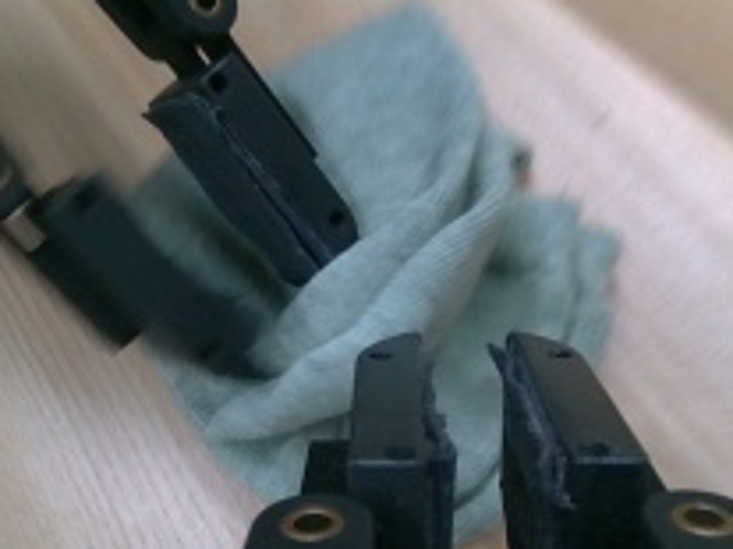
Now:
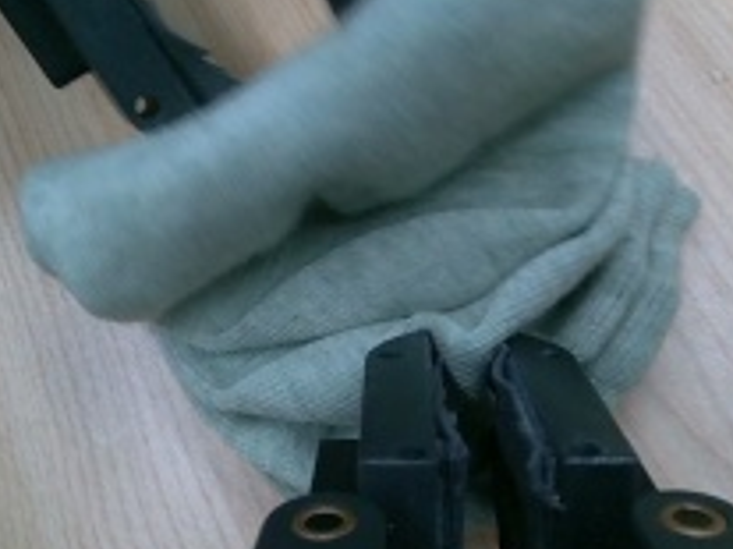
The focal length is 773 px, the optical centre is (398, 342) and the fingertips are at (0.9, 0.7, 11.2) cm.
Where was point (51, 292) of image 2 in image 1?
[65, 403]
